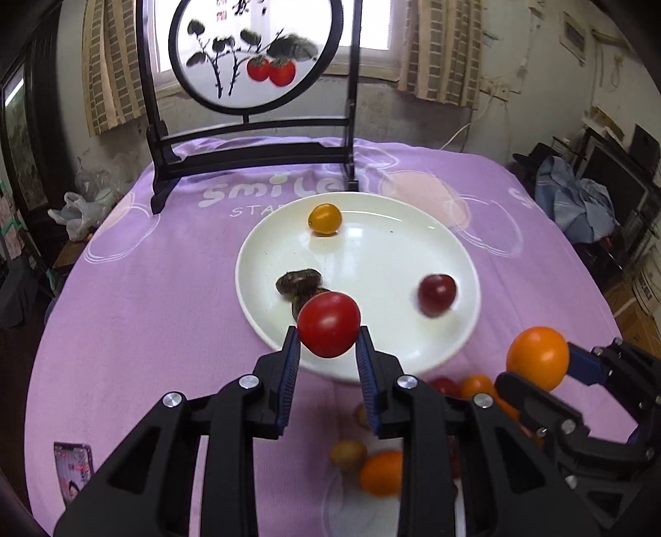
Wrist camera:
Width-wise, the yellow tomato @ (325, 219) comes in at 0.04 metres.
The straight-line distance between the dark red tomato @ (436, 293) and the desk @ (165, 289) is 0.29 metres.
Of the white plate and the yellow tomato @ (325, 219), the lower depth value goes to the white plate.
